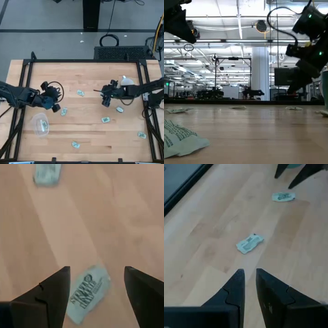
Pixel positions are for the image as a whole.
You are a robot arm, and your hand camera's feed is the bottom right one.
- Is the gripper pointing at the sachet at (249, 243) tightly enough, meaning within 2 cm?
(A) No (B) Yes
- A
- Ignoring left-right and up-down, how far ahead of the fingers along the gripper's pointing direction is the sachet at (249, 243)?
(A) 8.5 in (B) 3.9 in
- A
